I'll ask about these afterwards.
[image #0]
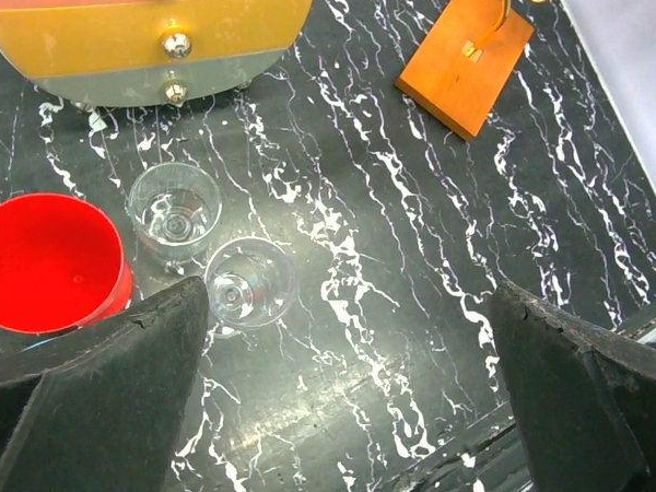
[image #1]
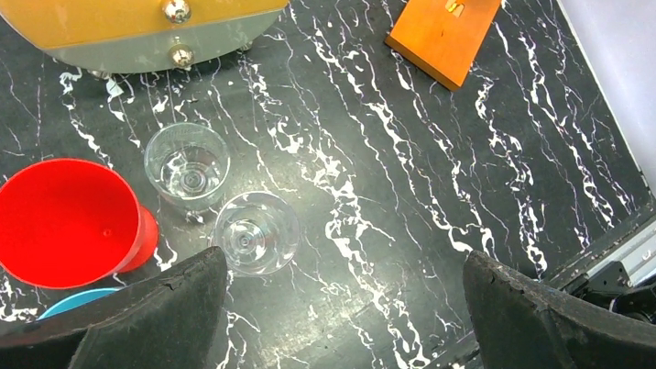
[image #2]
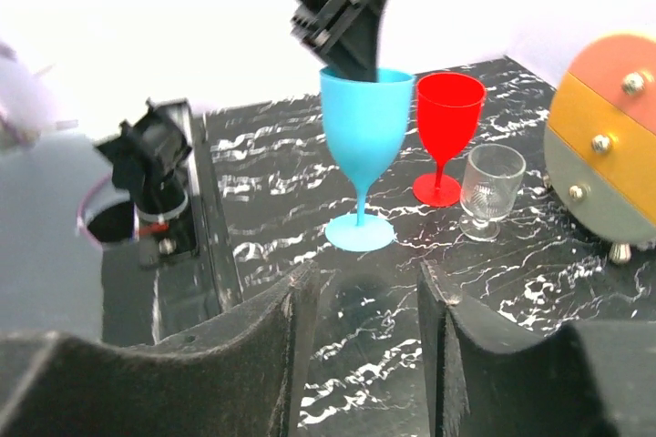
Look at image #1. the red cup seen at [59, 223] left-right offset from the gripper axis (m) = left by 0.220
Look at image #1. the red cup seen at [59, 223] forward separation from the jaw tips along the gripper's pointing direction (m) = 0.101
